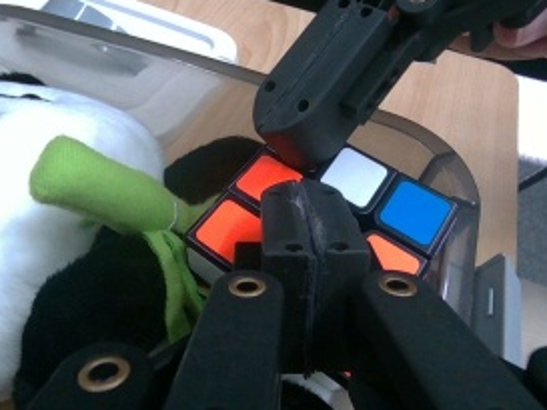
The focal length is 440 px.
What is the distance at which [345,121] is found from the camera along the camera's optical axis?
107 mm

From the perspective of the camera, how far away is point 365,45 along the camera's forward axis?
4.37 inches

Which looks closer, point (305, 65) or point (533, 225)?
point (305, 65)

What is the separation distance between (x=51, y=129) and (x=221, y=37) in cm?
28.6

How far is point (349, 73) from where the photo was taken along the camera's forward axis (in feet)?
0.358

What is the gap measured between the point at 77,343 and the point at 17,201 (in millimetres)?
47

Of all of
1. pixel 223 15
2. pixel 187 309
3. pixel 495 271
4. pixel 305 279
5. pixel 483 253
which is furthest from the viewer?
pixel 223 15

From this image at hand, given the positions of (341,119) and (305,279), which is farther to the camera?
(341,119)

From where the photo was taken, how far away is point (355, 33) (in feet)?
0.369

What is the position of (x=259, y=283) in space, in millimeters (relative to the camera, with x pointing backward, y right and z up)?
(-70, -2, -13)

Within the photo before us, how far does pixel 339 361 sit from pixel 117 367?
41 millimetres

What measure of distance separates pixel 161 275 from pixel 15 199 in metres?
0.052

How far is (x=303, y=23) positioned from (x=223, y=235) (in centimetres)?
39.5

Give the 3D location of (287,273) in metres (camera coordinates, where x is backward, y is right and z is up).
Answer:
(-0.077, 0.002, -0.012)

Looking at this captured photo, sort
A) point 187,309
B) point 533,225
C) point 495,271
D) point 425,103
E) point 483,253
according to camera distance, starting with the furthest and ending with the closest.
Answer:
point 533,225, point 425,103, point 483,253, point 495,271, point 187,309

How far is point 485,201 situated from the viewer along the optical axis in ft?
1.031

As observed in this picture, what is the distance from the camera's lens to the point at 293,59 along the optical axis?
0.344 feet

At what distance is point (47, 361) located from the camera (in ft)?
0.401

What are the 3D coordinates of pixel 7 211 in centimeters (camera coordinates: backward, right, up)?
(-12.6, -8.0, -0.2)

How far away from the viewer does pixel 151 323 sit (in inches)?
4.77

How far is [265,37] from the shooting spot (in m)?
0.424

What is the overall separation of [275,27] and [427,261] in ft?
1.261

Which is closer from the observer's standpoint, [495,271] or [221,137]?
[495,271]
